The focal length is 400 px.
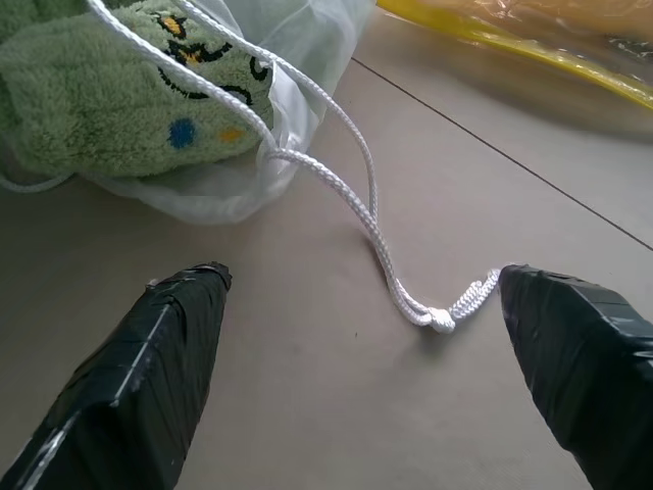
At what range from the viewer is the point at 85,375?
5.8 centimetres

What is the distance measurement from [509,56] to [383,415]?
0.221 metres

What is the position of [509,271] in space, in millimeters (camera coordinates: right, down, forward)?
(46, 7, 98)

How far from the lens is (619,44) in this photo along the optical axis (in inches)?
9.71

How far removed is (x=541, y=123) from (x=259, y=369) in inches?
7.56

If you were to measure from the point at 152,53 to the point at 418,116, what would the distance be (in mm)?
141

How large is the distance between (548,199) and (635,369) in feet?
0.484

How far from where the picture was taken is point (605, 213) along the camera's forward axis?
187mm

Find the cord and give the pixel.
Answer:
(383, 245)

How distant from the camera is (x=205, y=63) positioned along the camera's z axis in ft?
0.447

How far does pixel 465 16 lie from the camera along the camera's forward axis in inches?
9.64

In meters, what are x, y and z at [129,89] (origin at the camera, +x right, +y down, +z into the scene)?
(-0.061, -0.049, 0.129)

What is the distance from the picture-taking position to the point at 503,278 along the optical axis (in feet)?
0.332

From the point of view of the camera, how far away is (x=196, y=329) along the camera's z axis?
0.078m

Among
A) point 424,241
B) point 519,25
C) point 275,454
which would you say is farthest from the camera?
point 519,25

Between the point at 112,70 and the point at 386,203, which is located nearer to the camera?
the point at 112,70

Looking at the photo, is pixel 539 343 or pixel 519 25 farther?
pixel 519 25

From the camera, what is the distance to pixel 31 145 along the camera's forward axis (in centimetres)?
12.7

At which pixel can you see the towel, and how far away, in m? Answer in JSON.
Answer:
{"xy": [103, 92], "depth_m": 0.128}
